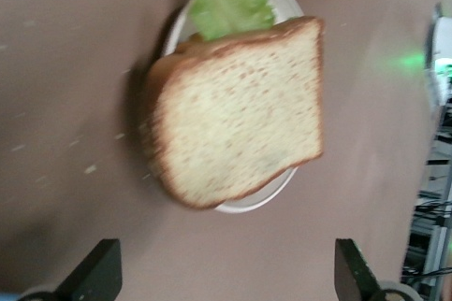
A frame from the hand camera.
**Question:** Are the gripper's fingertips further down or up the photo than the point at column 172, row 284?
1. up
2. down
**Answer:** 1

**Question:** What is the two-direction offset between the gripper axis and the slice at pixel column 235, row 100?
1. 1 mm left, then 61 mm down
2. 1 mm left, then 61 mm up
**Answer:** 2

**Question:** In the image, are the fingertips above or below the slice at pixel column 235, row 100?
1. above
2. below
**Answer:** 2

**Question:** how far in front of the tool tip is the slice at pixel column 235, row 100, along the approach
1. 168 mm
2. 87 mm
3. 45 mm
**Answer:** 2

